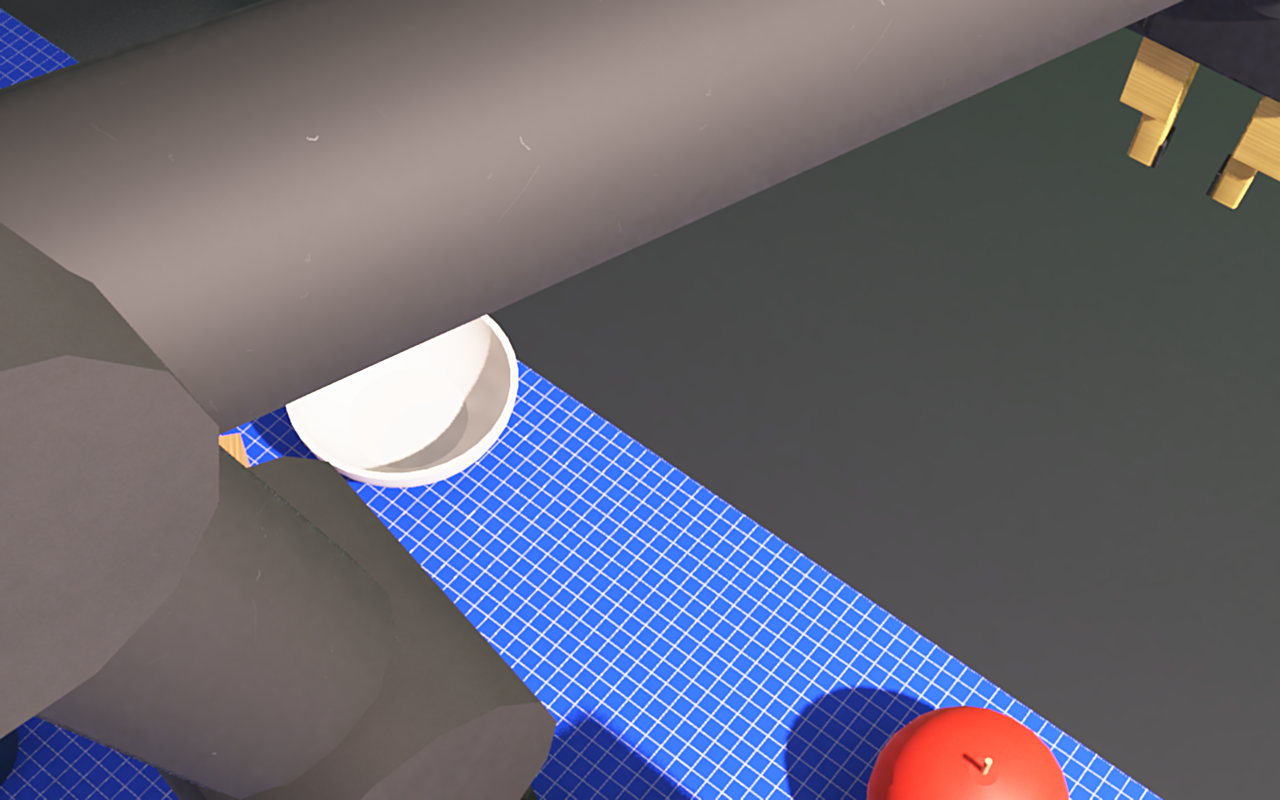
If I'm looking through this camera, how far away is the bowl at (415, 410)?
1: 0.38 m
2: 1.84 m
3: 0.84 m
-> 3
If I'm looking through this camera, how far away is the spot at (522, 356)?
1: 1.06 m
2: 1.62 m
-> 2
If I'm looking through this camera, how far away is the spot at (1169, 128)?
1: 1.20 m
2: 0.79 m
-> 2
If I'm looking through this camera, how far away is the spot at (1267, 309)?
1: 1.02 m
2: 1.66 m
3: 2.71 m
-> 2
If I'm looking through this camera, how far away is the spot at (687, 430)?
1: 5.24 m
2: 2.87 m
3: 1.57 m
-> 3
